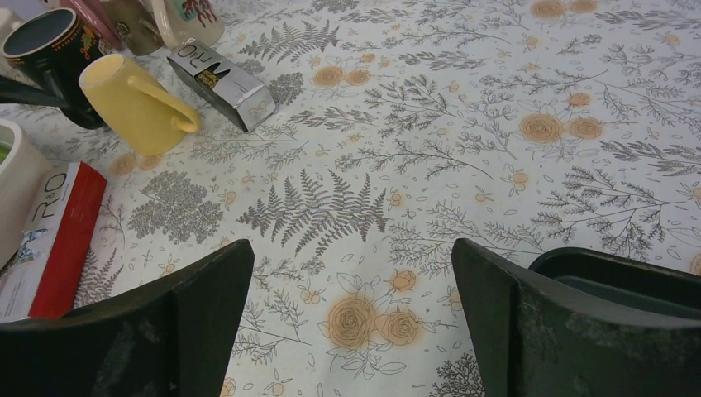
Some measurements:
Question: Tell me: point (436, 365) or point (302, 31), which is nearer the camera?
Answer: point (436, 365)

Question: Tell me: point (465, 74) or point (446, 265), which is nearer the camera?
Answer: point (446, 265)

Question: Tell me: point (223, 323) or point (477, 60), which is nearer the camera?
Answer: point (223, 323)

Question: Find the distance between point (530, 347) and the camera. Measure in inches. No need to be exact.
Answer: 3 in

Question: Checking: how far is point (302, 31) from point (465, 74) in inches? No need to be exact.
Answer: 10 in

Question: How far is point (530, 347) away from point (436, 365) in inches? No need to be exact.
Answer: 8 in

